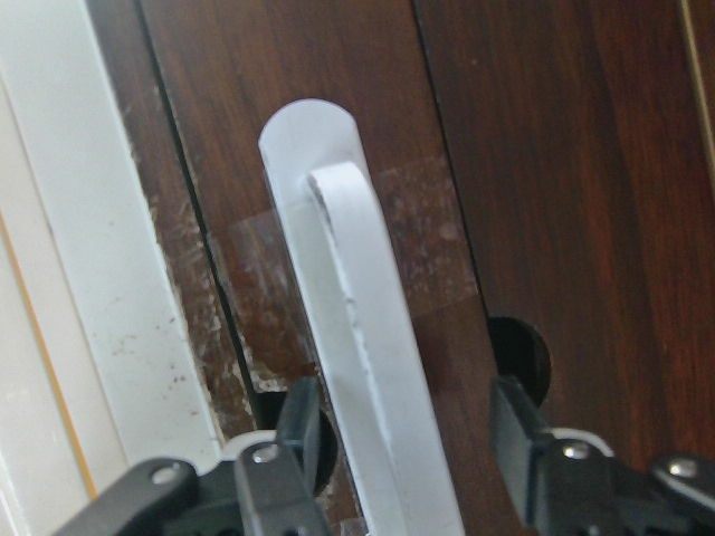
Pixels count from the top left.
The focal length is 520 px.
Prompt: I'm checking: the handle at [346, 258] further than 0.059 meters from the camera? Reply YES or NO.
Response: YES

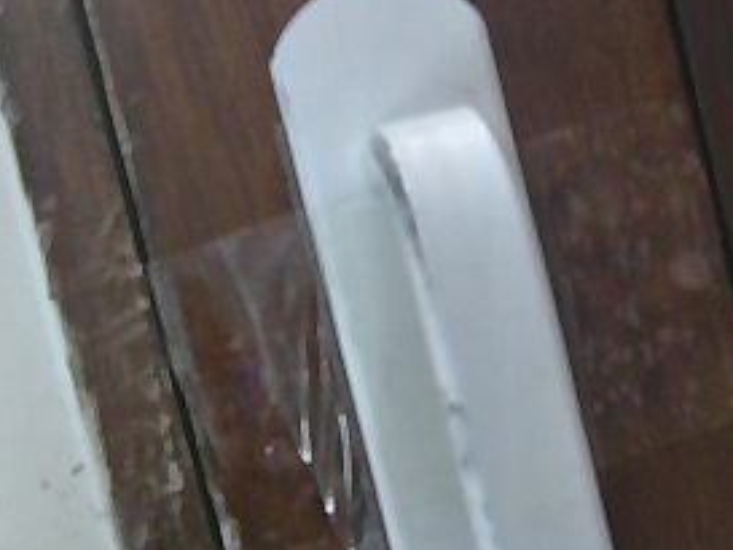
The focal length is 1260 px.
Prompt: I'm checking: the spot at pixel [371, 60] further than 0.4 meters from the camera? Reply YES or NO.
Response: NO

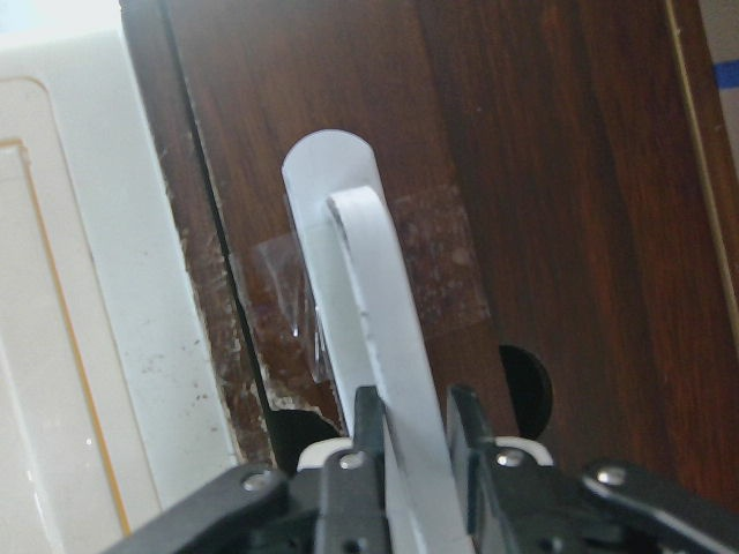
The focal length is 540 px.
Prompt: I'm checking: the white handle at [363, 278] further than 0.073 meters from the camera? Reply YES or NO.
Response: YES

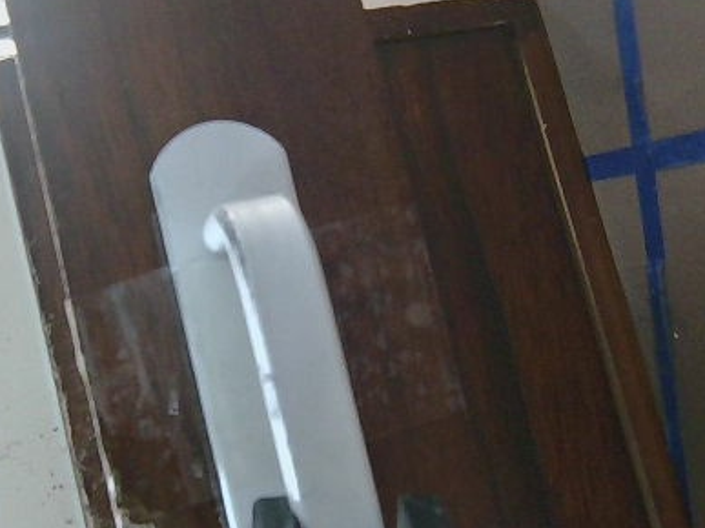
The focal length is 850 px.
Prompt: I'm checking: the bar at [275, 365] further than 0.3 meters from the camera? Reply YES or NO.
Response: NO

